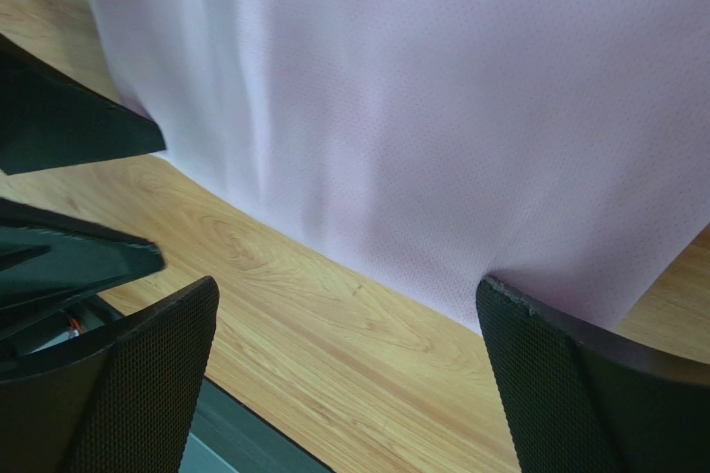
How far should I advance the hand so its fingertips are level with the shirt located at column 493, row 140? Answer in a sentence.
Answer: The along-axis distance from the fingertips to the shirt located at column 493, row 140 works out to 1.6 cm.
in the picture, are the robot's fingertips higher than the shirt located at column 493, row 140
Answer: No.
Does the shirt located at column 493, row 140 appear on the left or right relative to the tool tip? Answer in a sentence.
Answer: The side of the gripper that the shirt located at column 493, row 140 is on is the right.
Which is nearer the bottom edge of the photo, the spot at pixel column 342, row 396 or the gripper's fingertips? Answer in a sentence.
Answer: The spot at pixel column 342, row 396 is nearer the bottom of the photo than the gripper's fingertips.
